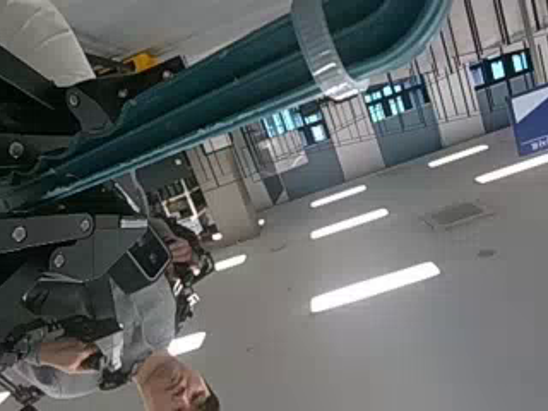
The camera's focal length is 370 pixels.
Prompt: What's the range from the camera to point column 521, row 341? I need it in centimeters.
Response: I'd say 218.2cm.

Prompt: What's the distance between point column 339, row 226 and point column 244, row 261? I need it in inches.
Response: ~64.6in

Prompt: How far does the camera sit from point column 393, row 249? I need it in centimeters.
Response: That's 420.7cm.

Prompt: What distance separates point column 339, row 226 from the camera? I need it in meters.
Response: Around 5.660m.

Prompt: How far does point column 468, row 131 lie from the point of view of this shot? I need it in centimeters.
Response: Depth: 765.6cm.

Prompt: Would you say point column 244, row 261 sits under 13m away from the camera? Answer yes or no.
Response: yes

